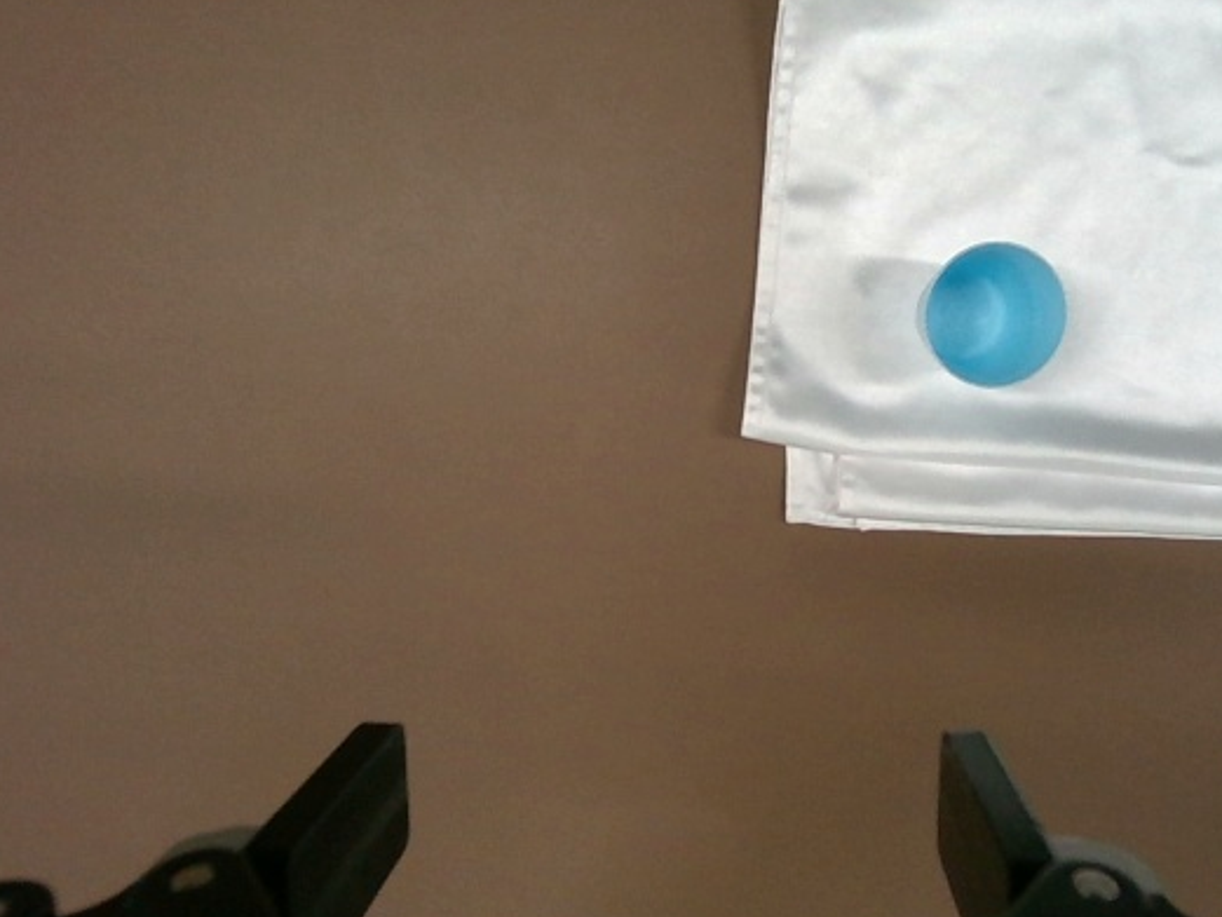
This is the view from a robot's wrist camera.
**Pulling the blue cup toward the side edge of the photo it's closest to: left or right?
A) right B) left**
A

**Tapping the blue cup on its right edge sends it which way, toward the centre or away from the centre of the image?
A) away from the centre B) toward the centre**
B

